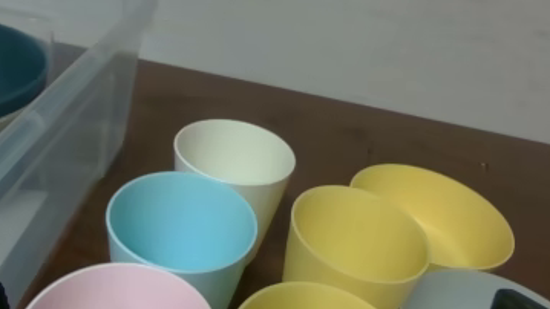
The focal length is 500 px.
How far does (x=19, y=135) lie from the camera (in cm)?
19.8

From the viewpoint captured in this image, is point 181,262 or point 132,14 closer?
point 181,262

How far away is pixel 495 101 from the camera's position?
1.999 feet

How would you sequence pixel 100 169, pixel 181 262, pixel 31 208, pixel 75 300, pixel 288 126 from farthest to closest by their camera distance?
pixel 288 126, pixel 100 169, pixel 181 262, pixel 31 208, pixel 75 300

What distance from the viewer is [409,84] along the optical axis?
605 mm

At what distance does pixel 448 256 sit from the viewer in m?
0.405

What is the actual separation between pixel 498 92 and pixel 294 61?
24.3 centimetres

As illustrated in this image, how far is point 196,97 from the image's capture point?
0.551m

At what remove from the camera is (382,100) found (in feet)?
2.025

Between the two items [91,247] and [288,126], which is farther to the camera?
[288,126]

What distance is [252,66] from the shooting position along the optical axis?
60.6cm

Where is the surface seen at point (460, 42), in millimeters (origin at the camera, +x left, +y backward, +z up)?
(-209, -575, 128)

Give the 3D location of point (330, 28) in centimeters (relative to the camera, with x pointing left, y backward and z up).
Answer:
(-6.3, -57.6, 14.6)

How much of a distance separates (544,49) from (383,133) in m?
0.204

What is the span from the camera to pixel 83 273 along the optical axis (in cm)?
20.5

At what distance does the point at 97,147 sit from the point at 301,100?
0.298 m

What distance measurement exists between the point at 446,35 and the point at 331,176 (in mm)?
233

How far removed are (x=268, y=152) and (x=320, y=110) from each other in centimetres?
25.9

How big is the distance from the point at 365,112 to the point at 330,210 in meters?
0.321

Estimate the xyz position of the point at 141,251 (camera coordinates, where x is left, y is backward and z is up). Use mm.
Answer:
(78, -286, -57)

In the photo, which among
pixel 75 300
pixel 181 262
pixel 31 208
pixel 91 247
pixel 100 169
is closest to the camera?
pixel 75 300

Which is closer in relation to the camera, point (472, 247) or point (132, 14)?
point (132, 14)

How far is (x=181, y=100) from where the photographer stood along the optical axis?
0.540 m
